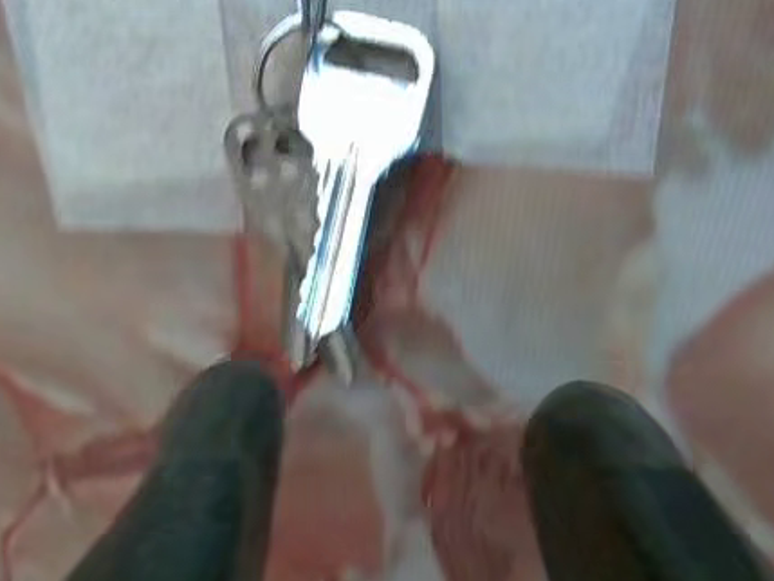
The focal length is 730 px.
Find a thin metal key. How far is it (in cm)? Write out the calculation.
Location: (365, 96)
Opposite edges: (296, 365), (382, 20)
Span in pixels = sqrt((382 - 296)**2 + (365 - 20)**2) = 356 px
Physical span ~ 5.6 cm
Distance = focal length * physical span / span in pixels = 730 * 5.6 / 356 = 11.5 cm
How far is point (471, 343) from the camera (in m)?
0.131
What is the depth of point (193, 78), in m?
0.109
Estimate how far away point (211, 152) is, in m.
0.115
